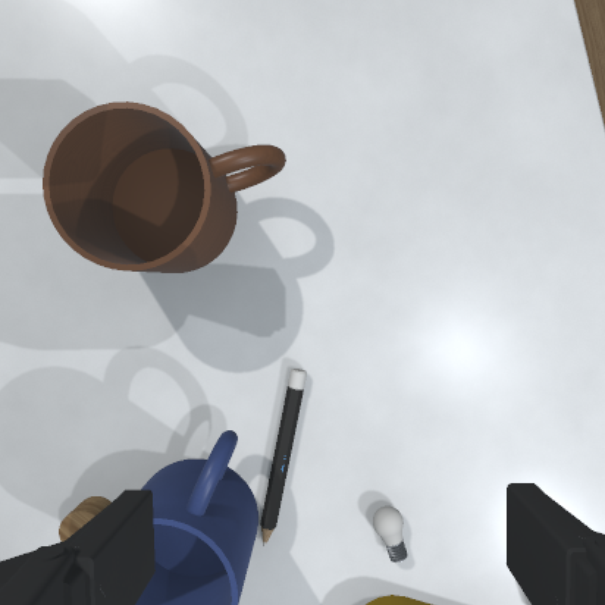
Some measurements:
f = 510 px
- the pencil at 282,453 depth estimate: 31.8 cm
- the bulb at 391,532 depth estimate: 30.8 cm
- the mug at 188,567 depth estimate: 33.0 cm
